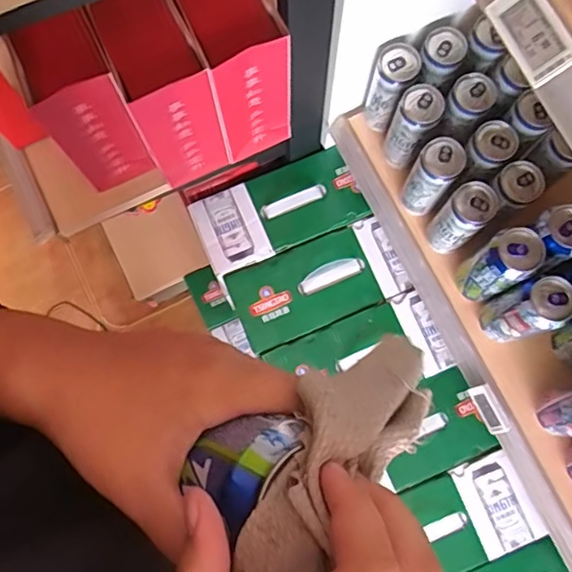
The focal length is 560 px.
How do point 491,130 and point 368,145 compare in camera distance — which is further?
point 368,145

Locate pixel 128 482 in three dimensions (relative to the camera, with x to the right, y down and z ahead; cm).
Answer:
(-6.9, 8.6, 24.9)

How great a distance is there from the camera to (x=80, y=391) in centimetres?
25.9

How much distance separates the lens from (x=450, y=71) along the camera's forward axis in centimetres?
76.8

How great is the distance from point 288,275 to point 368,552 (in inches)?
29.98

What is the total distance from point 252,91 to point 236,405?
0.556m

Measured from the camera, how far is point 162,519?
0.245m

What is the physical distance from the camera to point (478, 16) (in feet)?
2.504

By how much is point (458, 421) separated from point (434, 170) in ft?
1.345

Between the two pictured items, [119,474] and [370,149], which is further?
[370,149]

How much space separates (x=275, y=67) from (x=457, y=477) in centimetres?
65.5

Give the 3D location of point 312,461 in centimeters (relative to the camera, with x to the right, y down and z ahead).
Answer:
(1.0, 6.9, 22.0)

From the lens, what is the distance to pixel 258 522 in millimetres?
218

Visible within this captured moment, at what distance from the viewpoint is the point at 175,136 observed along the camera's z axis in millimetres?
732

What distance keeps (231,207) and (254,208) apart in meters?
0.041

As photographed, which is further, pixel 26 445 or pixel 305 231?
pixel 305 231

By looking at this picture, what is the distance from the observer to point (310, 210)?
3.171 feet

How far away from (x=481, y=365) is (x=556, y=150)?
307mm

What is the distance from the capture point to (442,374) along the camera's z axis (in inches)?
36.03

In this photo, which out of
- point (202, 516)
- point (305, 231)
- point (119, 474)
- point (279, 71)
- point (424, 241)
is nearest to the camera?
point (202, 516)

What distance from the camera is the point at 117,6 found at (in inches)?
28.80

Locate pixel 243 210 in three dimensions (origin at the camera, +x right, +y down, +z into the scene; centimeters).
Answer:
(-7.3, -13.0, 96.7)

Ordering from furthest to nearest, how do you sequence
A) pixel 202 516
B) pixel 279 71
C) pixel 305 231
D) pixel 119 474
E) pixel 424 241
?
pixel 305 231 > pixel 424 241 > pixel 279 71 > pixel 119 474 > pixel 202 516
